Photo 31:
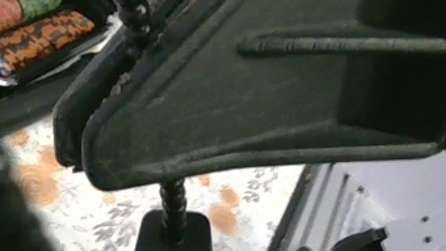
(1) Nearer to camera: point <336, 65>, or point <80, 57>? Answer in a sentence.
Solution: That's point <336, 65>.
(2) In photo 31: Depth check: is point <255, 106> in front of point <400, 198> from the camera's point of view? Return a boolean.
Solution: True
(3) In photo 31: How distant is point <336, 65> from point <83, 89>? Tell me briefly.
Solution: Roughly 5.1cm.
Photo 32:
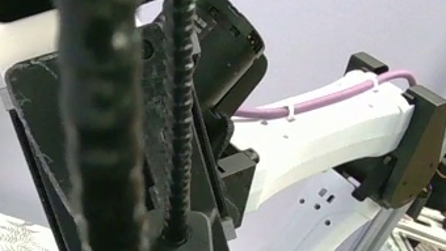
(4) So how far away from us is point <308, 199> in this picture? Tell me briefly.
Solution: 54.2cm or so.
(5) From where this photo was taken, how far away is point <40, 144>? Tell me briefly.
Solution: 19.4cm.
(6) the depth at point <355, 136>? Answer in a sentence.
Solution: The camera is 46.1cm from point <355, 136>.
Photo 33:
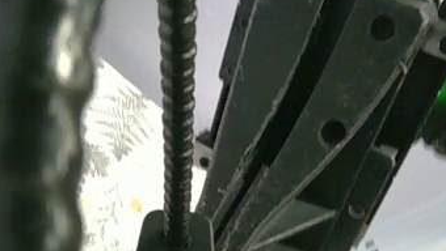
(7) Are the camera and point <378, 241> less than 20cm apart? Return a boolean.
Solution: False
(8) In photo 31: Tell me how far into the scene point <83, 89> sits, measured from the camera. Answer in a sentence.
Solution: I'd say 10.1cm.
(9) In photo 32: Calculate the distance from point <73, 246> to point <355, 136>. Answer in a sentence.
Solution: The distance is about 30.1cm.
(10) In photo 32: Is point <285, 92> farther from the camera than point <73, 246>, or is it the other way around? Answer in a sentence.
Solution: The more distant is point <285, 92>.
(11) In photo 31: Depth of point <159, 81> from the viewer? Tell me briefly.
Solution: Approximately 9.6cm.
